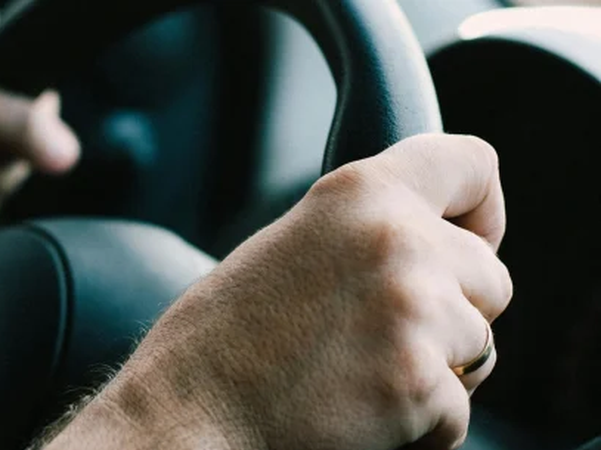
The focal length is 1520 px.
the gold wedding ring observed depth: 461 mm
